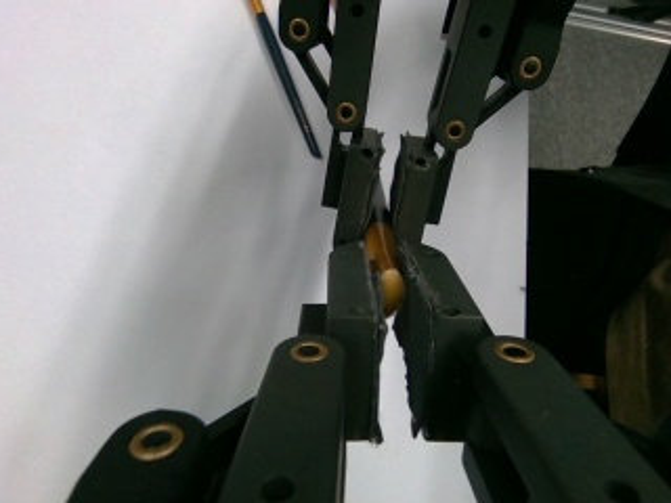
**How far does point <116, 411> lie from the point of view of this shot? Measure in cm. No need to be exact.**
roughly 20 centimetres

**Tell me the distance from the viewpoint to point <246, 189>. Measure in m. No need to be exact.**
roughly 0.24 metres

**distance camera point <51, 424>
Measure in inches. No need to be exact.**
roughly 8 inches

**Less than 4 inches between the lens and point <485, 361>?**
yep

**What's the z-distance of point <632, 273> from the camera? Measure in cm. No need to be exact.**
roughly 32 centimetres

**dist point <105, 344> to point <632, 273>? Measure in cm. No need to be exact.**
roughly 34 centimetres

